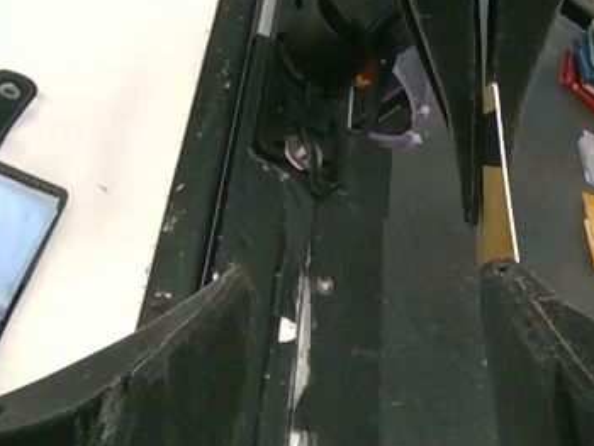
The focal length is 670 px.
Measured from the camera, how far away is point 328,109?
505 millimetres

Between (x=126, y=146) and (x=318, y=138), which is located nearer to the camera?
(x=126, y=146)

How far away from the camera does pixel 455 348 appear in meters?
0.478

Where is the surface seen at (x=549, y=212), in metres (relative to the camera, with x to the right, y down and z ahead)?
(0.241, -0.009, 0.610)

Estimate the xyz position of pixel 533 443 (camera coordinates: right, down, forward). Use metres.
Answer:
(0.035, 0.033, 0.095)

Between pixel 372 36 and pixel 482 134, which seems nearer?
pixel 482 134

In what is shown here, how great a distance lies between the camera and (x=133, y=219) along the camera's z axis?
39.8 centimetres

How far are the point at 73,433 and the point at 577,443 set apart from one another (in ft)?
0.176

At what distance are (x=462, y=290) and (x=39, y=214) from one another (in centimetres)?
30.1

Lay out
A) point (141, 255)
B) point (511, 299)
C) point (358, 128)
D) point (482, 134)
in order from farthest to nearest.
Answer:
point (358, 128) > point (141, 255) > point (482, 134) > point (511, 299)

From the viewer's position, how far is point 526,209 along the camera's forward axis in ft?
1.947

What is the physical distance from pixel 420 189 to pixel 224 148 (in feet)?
0.550

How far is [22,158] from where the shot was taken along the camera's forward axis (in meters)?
0.381

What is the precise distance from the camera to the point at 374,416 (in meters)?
0.421

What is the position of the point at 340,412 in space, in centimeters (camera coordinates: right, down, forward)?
(2.7, 11.5, 41.0)

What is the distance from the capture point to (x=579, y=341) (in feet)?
0.290

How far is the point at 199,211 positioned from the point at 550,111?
0.443 m

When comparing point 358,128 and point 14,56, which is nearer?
point 14,56

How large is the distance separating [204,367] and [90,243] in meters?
0.281

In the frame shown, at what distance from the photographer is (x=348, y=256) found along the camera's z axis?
46.4cm

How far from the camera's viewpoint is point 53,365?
13.61 inches

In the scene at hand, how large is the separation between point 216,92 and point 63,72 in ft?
0.325

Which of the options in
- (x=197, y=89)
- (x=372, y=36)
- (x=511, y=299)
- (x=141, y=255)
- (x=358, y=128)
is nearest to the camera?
(x=511, y=299)
